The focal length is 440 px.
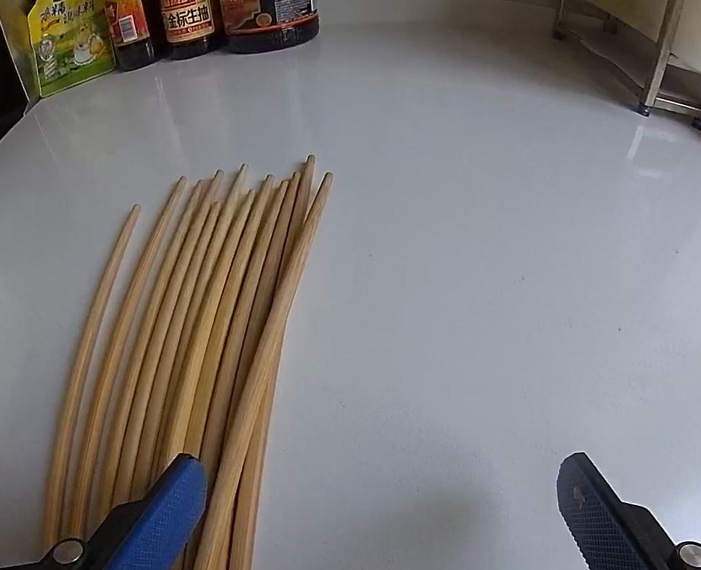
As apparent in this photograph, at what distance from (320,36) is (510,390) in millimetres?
424

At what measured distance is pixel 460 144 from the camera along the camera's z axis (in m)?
0.249

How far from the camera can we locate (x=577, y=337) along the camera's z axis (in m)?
0.155

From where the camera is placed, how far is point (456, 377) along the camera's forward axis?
147mm

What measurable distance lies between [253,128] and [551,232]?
195 mm

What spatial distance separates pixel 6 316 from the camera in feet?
0.602

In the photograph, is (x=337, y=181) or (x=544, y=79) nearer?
(x=337, y=181)

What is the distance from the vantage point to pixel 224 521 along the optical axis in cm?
11.1

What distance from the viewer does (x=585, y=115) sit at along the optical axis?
28.5 cm

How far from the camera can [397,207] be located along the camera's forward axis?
209mm

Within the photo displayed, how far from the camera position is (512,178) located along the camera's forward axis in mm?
225

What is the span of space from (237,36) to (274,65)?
0.244 feet

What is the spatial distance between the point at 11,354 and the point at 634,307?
0.292 m

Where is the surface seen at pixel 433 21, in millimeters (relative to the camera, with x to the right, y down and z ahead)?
(90, -316, 448)

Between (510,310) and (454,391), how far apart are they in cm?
4.4

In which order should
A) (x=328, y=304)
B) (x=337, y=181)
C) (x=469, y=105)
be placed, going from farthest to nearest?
1. (x=469, y=105)
2. (x=337, y=181)
3. (x=328, y=304)

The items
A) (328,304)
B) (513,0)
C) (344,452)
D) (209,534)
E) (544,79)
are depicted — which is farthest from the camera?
(513,0)

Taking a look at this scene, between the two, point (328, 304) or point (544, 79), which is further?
point (544, 79)

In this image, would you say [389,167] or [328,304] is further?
[389,167]

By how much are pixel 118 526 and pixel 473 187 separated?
21.1 centimetres

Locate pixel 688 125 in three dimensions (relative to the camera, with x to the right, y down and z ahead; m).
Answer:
(0.306, -0.164, 0.300)

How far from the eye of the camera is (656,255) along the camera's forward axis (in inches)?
7.28

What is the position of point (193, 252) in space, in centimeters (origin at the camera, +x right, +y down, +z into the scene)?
(-7.2, -1.6, 19.3)
